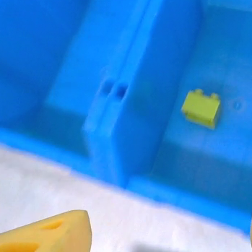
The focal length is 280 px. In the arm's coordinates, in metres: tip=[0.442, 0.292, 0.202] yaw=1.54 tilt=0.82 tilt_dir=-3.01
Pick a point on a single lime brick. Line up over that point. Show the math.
Single lime brick: pixel (201, 108)
Where the gripper would land: (199, 220)
Offset right in the picture ≈ 0.006 m
Offset up in the picture ≈ 0.098 m
Picture right, in the arm's axes = (cos(yaw), sin(yaw)) = (cos(1.54), sin(1.54)) = (0.031, 1.000)
Picture up, in the arm's axes = (-sin(yaw), cos(yaw)) = (-1.000, 0.031)
Move = offset right × picture right + offset up × picture up = 0.006 × (0.031, 1.000) + 0.098 × (-1.000, 0.031) = (-0.098, 0.009) m
New position = tip + move = (0.442, 0.292) + (-0.098, 0.009) = (0.344, 0.301) m
Distance to move = √((-0.098)² + 0.009²) = 0.098 m
Lined up already (within 0.02 m)? 0.098 ≥ 0.02, so no
